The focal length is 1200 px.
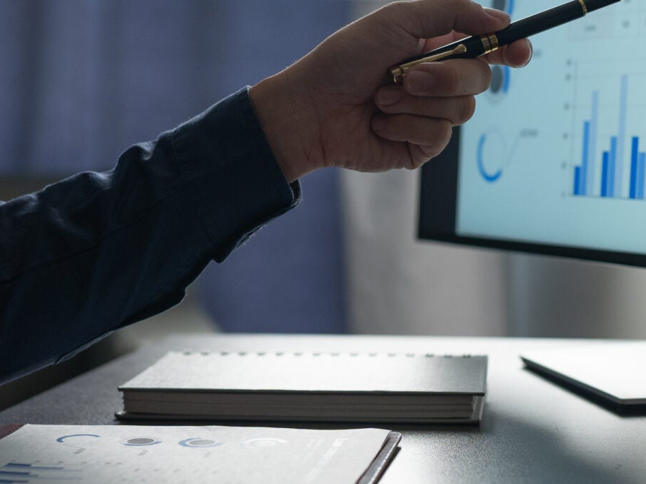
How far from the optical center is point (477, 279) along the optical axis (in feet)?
6.02

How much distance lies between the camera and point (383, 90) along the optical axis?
0.81 m

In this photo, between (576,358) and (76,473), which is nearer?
(76,473)

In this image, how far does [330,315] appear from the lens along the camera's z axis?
1944mm

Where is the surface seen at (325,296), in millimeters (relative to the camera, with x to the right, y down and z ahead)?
(4, 86, 1941)

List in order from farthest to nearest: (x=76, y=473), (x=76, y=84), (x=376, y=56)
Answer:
(x=76, y=84) > (x=376, y=56) > (x=76, y=473)

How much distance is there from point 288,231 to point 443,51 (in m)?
1.17

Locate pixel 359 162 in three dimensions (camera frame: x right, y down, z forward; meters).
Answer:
(0.03, -0.06, 0.85)

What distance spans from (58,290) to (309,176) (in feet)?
3.83

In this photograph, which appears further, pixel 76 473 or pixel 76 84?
pixel 76 84

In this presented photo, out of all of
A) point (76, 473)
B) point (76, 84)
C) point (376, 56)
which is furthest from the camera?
point (76, 84)

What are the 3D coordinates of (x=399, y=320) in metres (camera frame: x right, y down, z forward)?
(0.12, 0.12, 1.88)

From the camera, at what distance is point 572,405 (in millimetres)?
789

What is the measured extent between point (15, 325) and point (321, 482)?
0.30m

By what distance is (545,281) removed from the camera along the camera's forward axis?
176 cm

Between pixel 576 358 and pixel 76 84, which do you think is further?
pixel 76 84

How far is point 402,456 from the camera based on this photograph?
0.65 m

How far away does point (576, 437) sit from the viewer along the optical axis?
2.29ft

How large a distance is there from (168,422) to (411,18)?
12.0 inches

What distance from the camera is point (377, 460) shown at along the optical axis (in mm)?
619

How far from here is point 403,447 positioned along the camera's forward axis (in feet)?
2.21

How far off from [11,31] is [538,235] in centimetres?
118

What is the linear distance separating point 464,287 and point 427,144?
101 centimetres
